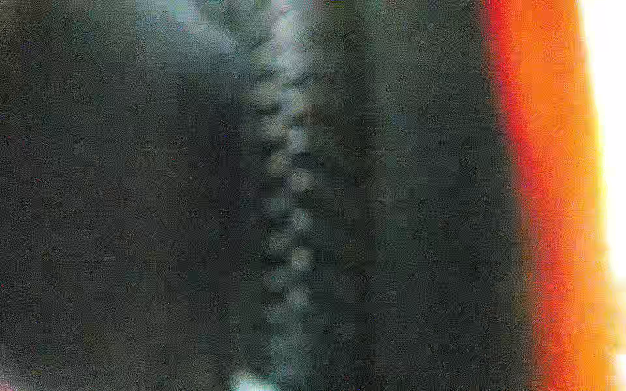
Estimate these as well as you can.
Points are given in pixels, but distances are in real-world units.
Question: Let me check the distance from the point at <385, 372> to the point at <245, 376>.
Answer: 52 millimetres

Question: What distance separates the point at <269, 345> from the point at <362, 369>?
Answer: 34 millimetres

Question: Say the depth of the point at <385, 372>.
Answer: 62 millimetres

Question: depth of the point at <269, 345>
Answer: 80 millimetres

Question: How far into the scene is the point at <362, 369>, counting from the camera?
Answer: 66 millimetres

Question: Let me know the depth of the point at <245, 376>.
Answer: 82 millimetres

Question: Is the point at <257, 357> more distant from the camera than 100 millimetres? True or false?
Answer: false

